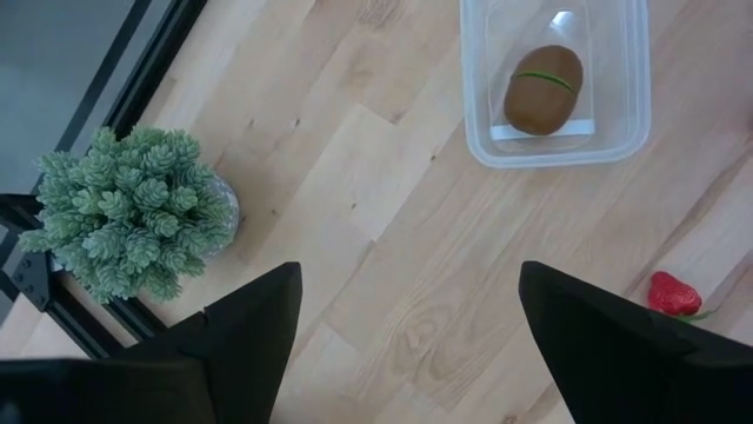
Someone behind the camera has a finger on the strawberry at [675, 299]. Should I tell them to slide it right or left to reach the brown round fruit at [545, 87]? left
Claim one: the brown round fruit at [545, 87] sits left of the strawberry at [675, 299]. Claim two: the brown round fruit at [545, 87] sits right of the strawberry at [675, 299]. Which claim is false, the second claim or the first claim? the second claim
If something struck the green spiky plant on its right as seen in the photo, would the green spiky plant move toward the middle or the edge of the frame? the edge
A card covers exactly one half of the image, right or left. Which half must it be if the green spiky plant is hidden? left
